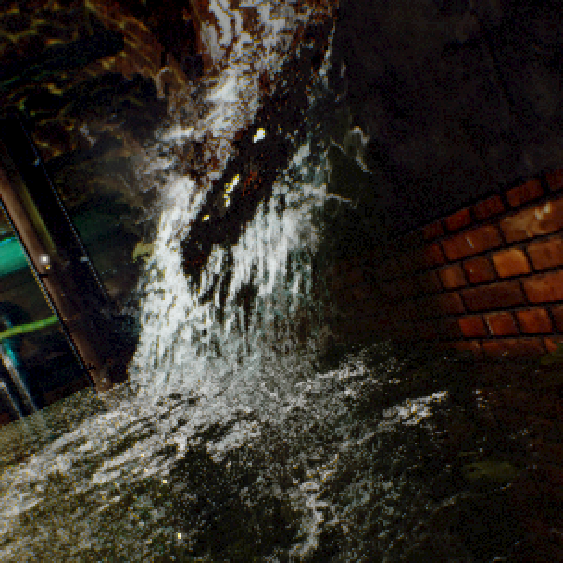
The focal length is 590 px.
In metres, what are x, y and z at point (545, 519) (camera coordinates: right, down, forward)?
(1.04, 0.94, 2.22)

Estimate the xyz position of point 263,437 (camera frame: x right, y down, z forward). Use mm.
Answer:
(-237, 2141, 7749)

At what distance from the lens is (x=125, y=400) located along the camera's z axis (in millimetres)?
12514

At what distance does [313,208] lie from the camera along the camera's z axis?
4599mm

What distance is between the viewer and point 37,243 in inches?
495

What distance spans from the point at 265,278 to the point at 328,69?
7.54 ft

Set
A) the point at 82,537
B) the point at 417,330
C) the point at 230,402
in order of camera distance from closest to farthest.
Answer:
the point at 82,537 < the point at 417,330 < the point at 230,402

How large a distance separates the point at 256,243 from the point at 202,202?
11.5m

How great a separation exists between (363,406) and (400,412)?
2.00 ft

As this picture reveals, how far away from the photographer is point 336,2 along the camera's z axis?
20.9 feet

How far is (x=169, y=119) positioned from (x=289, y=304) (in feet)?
37.4

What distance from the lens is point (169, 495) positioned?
12.4 metres

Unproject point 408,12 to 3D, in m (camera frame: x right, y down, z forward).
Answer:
(0.34, -0.71, 1.76)

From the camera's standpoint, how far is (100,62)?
472 inches

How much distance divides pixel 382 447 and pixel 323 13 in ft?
14.7

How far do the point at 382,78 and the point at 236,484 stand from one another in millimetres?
12316

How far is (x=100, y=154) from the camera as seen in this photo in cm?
1600

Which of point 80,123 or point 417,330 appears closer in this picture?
point 417,330

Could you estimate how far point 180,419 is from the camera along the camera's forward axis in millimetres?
26108

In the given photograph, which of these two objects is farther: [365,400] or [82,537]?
[365,400]

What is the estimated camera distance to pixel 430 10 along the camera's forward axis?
5.51ft

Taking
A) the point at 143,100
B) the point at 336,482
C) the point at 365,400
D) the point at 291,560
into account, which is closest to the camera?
the point at 365,400

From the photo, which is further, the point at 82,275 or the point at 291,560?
the point at 82,275
